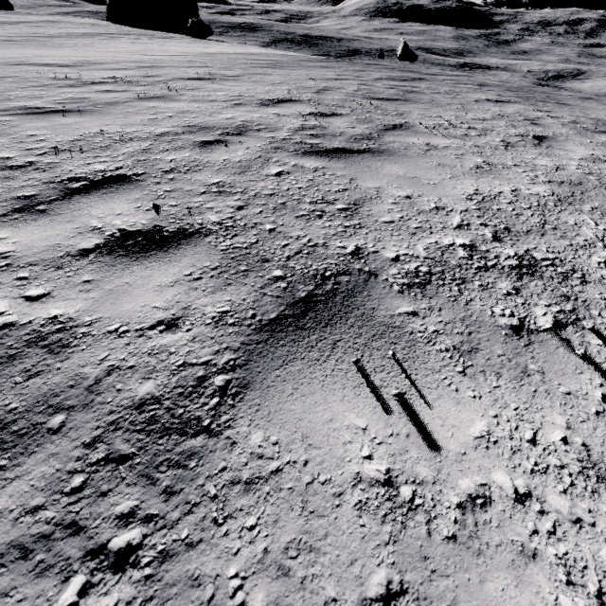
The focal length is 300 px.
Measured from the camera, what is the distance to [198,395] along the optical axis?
1.14 m

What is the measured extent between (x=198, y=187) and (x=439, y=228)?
190 cm

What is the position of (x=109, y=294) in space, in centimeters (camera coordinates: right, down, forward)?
(-97, -5, 152)

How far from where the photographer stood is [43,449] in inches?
38.6

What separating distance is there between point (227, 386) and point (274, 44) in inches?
3757

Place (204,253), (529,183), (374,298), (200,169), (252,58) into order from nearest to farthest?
(374,298), (204,253), (200,169), (529,183), (252,58)

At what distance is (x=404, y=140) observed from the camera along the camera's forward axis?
12.9ft

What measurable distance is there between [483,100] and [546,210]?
22.3 feet

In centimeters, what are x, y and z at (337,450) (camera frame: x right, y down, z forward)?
(12, 49, 101)

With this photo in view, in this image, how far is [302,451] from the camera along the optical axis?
3.30 feet

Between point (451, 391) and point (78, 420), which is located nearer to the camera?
point (78, 420)

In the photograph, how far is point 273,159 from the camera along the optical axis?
9.93 feet

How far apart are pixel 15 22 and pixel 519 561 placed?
47.8 metres

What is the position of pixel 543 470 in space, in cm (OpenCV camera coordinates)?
(78, 55, 99)

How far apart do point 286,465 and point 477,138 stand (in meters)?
5.03

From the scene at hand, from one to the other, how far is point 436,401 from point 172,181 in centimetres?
253

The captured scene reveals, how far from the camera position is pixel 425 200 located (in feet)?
8.21

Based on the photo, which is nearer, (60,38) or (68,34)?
(60,38)

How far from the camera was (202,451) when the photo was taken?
3.26 ft

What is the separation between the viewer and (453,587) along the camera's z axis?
771mm

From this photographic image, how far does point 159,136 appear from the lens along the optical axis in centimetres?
344

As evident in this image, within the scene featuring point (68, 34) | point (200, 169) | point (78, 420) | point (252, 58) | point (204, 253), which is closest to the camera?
point (78, 420)

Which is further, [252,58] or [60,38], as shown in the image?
[60,38]
